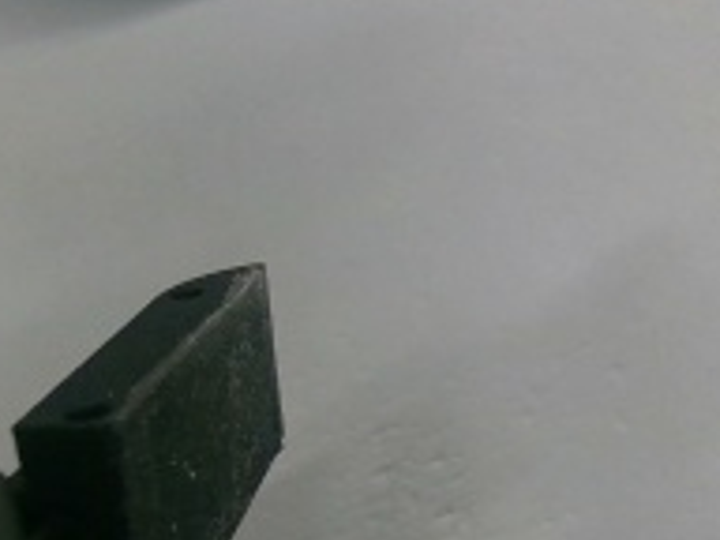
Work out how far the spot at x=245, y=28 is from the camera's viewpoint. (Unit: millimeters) about 179 mm
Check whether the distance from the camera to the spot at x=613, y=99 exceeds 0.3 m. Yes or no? no
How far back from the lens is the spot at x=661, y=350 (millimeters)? about 146 mm
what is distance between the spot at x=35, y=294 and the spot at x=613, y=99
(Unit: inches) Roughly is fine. about 5 in
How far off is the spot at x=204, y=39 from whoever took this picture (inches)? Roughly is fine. about 7 in
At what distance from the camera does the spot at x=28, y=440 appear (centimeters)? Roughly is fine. about 8 cm
